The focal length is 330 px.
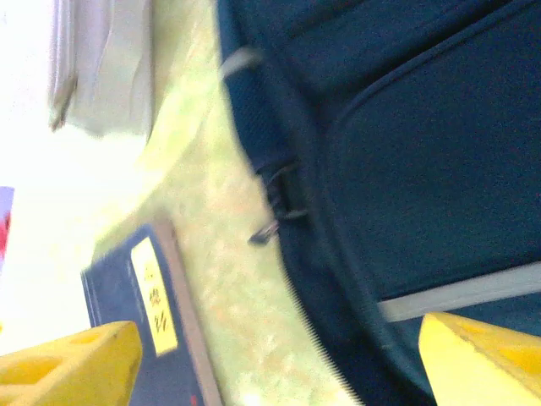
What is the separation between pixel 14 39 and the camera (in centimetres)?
26.8

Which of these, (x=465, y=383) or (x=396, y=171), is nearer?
(x=465, y=383)

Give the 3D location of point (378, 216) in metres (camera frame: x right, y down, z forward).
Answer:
(0.049, 0.006, 0.152)

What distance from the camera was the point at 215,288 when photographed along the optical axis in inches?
10.43

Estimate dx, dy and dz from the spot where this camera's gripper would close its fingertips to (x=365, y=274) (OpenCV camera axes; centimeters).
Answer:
(4.2, -0.3, 6.0)

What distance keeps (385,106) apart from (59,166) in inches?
12.08

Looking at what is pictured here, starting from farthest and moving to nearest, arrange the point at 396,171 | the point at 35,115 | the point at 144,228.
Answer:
1. the point at 144,228
2. the point at 35,115
3. the point at 396,171

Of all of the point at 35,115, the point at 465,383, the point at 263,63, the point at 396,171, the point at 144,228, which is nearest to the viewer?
the point at 465,383

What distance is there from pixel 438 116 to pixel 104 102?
248mm

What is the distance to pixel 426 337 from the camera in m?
0.089

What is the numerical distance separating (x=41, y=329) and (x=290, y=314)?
1.065 ft

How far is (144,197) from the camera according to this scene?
31.6 centimetres

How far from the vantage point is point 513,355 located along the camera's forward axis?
70 mm

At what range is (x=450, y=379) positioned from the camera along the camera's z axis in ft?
0.256

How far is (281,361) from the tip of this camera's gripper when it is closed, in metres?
0.158

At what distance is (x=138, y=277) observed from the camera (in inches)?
11.41

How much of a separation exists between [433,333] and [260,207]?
17.7 cm

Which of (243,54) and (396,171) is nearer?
(396,171)

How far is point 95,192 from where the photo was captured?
0.353 metres

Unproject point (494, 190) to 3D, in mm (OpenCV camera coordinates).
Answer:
(90, -5, 133)

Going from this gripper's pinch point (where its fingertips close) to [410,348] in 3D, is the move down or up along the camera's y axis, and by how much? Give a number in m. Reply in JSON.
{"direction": "down", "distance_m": 0.025}

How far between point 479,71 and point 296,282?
138 millimetres

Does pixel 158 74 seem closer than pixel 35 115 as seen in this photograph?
No

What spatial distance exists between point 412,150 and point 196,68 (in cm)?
22.2

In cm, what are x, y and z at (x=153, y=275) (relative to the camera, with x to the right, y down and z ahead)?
(-10.1, 6.1, 27.8)

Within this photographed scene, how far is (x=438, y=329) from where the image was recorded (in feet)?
0.270

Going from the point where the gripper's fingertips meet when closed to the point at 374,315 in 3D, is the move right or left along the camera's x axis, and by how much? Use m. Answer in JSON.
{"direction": "right", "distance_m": 0.044}
